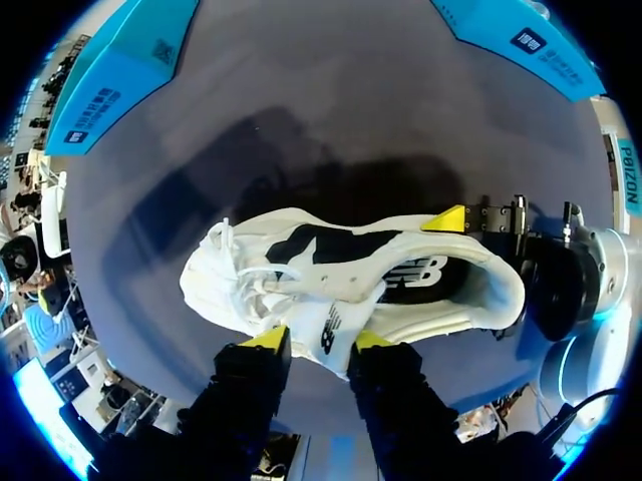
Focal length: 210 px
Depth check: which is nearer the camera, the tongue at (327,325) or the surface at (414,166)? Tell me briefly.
That's the tongue at (327,325).
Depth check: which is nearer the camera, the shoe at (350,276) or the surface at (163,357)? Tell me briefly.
That's the shoe at (350,276).
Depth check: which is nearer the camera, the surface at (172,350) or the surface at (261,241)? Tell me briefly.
That's the surface at (261,241).
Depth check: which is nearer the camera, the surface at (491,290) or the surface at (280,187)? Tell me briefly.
That's the surface at (491,290).
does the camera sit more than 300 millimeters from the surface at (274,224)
no
